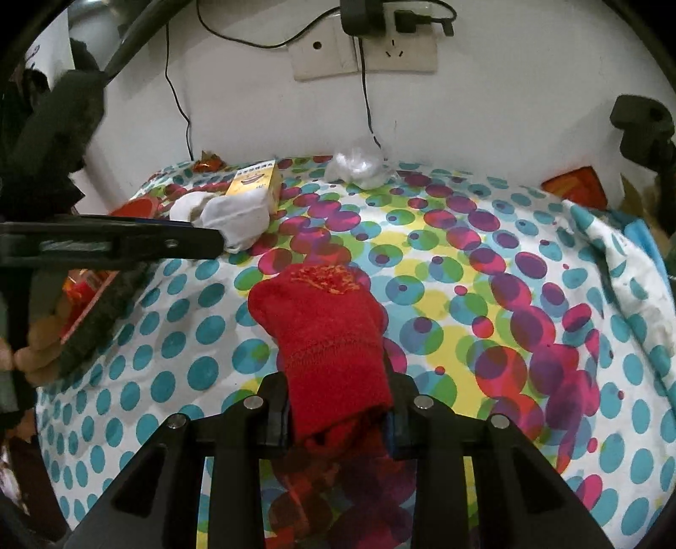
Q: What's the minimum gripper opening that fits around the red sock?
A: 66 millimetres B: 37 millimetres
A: B
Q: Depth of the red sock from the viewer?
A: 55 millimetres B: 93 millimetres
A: B
